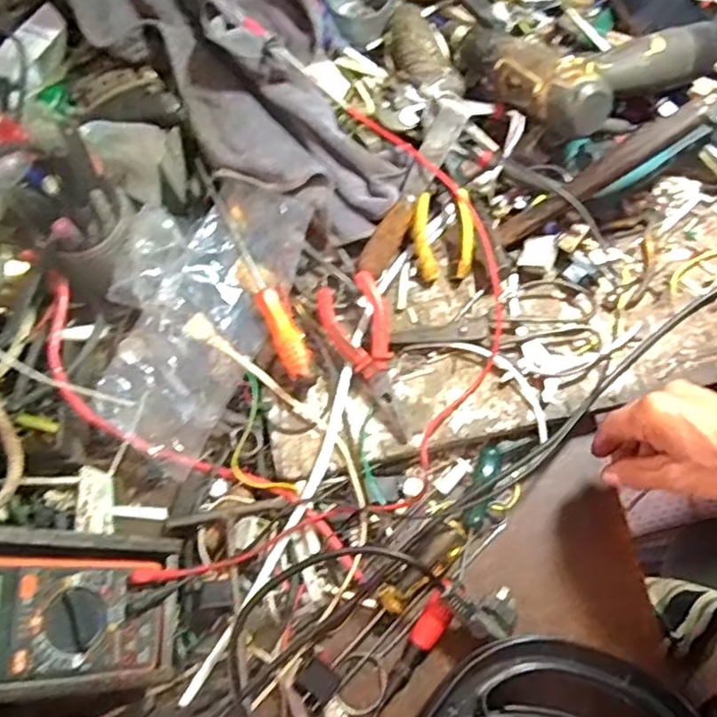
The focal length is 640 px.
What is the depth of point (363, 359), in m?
0.533
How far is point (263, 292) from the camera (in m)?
0.554
